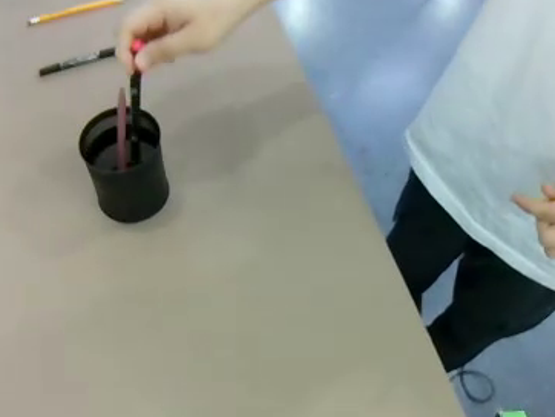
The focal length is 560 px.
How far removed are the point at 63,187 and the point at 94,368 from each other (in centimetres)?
21.9

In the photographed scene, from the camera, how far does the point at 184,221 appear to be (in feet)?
1.987

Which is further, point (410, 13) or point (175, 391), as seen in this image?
point (410, 13)

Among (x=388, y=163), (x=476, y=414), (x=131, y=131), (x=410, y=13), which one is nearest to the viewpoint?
(x=131, y=131)

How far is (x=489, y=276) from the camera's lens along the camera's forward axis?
783mm

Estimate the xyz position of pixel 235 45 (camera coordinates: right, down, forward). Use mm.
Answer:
(-61, -227, 753)

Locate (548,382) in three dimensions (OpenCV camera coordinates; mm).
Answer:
(807, 512, 1467)

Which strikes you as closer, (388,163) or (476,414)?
(476,414)

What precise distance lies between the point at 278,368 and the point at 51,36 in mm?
572

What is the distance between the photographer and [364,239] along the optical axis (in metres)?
0.610

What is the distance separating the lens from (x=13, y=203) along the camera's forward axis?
1.980 ft

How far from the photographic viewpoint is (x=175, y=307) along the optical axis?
55.4cm

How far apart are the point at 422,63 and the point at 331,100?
0.443 metres

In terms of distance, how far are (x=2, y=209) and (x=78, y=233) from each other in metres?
0.107

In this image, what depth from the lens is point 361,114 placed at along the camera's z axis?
76.13 inches

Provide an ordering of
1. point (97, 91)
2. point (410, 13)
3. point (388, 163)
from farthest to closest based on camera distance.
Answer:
point (410, 13)
point (388, 163)
point (97, 91)

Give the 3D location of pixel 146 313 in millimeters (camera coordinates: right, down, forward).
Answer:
(-135, 104, 549)

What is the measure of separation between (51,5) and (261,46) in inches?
13.58

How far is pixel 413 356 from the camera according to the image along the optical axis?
54.2 cm

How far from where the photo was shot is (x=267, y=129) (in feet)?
2.227

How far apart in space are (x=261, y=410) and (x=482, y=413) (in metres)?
1.150

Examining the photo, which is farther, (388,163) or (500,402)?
(388,163)

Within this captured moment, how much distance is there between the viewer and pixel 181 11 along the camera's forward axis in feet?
1.683
